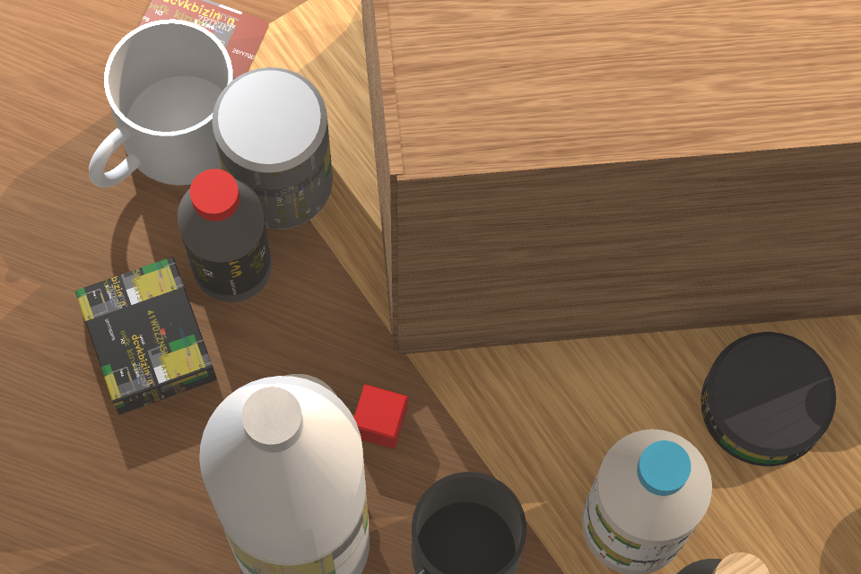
I need to know: is the spot at x=813, y=58 nearer the camera than the cube at x=380, y=415 is? Yes
Which is the far one, the can at x=768, y=398 or the spot at x=706, y=18? The can at x=768, y=398
Quick check: how far is the bottle at x=646, y=501 from the box at x=145, y=335? Round it. 1 ft
how far away is the cube at x=380, y=415 from the spot at x=814, y=227
Round it. 1 ft
